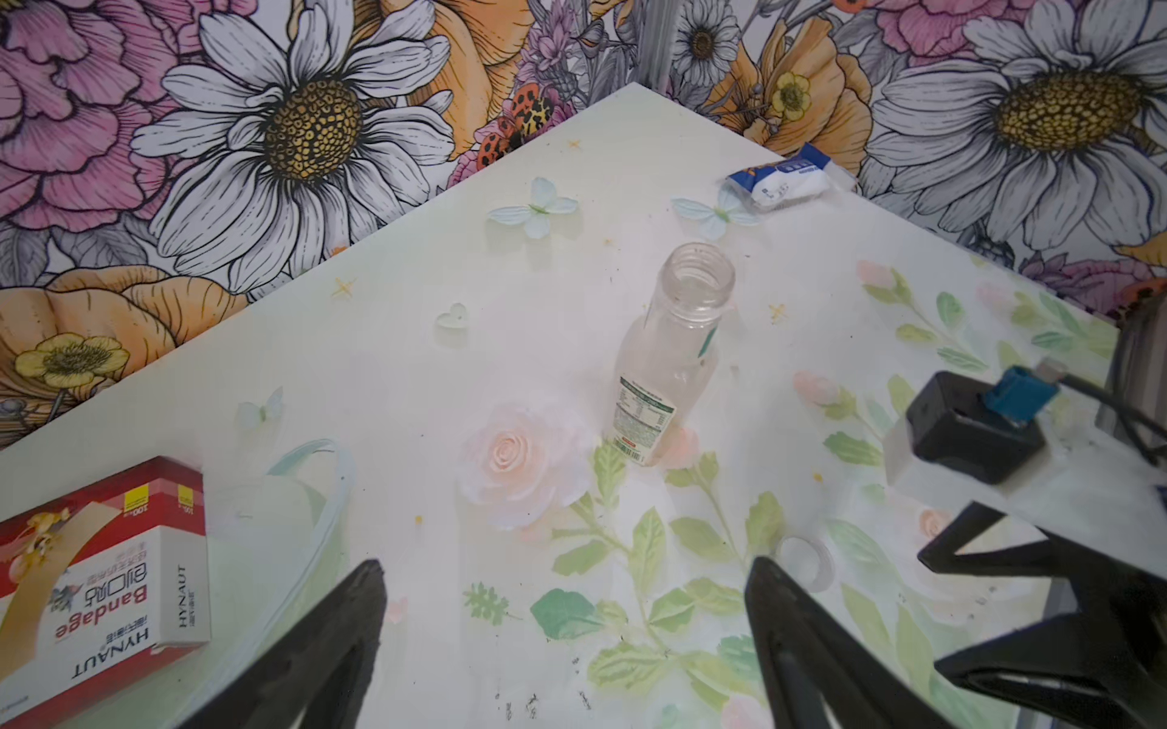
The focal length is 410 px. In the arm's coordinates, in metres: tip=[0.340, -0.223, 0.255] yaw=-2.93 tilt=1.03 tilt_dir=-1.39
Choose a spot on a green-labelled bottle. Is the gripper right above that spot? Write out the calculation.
Green-labelled bottle: at (670, 353)
Where the gripper would land: (556, 614)
Error right in the picture ≈ 0.065 m
Error up in the picture ≈ 0.122 m
Picture right, in the arm's axes = (cos(yaw), sin(yaw)) = (cos(-2.93), sin(-2.93)) = (-0.978, -0.210)
Picture up, in the arm's axes = (-sin(yaw), cos(yaw)) = (0.210, -0.978)
Move = error right · picture right + error up · picture up = 0.065 · (-0.978, -0.210) + 0.122 · (0.210, -0.978) = (-0.038, -0.133) m
Goal = tip + move = (0.340, -0.223) + (-0.038, -0.133) = (0.302, -0.356) m
Length of the move = √((-0.038)² + (-0.133)²) = 0.138 m
Lined up (within 0.02 m)? 0.138 ≥ 0.02, so no
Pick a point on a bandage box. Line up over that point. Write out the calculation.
Bandage box: at (107, 587)
Where the gripper would land: (556, 614)
Error right in the picture ≈ -0.300 m
Error up in the picture ≈ 0.014 m
Picture right, in the arm's axes = (cos(yaw), sin(yaw)) = (cos(-2.93), sin(-2.93)) = (-0.978, -0.210)
Picture up, in the arm's axes = (-sin(yaw), cos(yaw)) = (0.210, -0.978)
Move = error right · picture right + error up · picture up = -0.300 · (-0.978, -0.210) + 0.014 · (0.210, -0.978) = (0.296, 0.049) m
Goal = tip + move = (0.340, -0.223) + (0.296, 0.049) = (0.636, -0.174) m
Length of the move = √(0.296² + 0.049²) = 0.300 m
Lined up before moving (within 0.02 m)? 0.300 ≥ 0.02, so no
